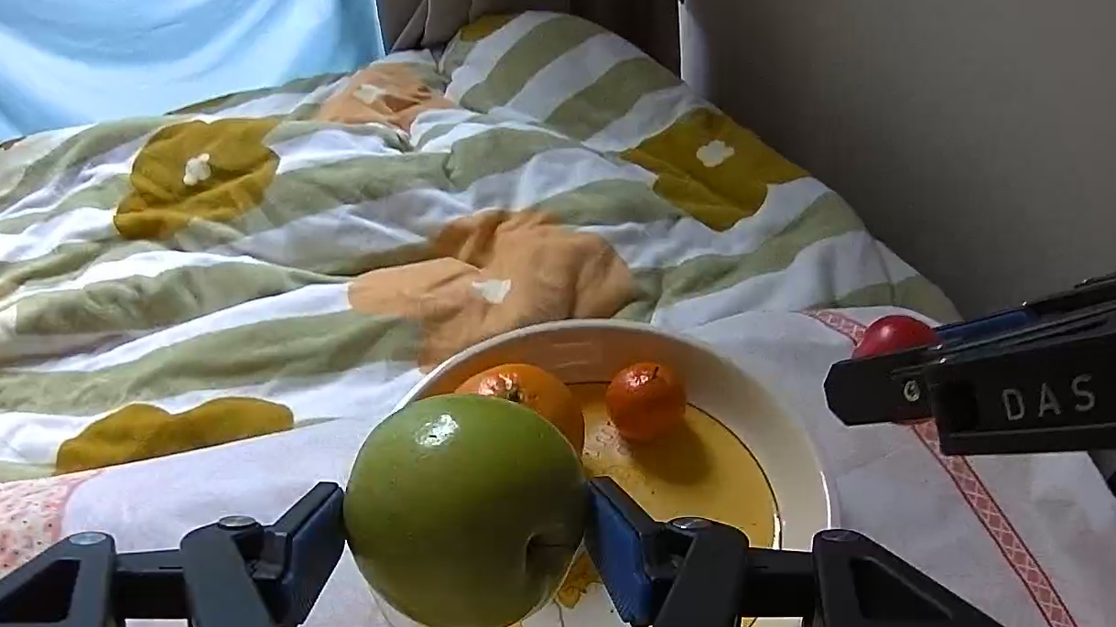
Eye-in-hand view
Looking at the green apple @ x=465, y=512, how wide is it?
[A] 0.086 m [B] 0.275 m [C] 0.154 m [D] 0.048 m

D

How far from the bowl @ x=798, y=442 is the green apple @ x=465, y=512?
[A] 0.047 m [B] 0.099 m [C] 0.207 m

C

